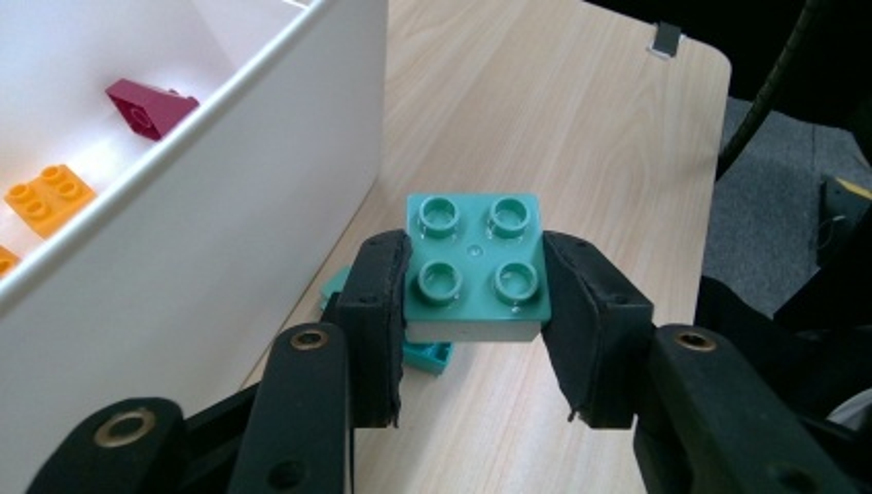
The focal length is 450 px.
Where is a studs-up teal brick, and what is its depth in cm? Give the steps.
Location: (476, 283)
Edge pixels: (477, 194), (477, 340)
Size in the image = 340 − 194 = 146 px
Real size ≈ 3.2 cm
Depth = focal length × real size / size in the image = 450 × 3.2 / 146 = 9.9 cm
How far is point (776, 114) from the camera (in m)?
1.363
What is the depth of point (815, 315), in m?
0.425
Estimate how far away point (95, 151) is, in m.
0.265
